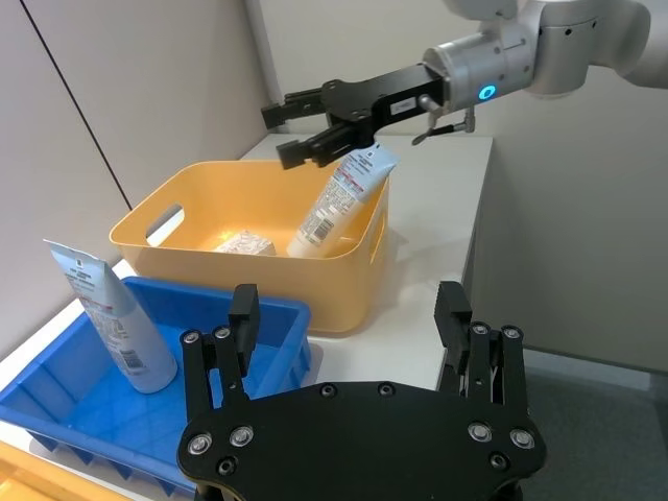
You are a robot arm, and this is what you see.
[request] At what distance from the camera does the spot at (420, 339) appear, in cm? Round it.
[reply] About 44 cm
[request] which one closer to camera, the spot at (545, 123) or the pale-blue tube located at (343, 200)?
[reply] The pale-blue tube located at (343, 200)
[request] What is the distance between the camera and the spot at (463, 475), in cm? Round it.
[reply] About 10 cm
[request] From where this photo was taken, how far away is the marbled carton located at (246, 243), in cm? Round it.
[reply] About 52 cm
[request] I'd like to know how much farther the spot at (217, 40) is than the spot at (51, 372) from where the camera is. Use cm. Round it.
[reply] About 35 cm
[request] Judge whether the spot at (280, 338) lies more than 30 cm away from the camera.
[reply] Yes
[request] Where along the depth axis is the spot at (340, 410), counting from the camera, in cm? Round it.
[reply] About 12 cm
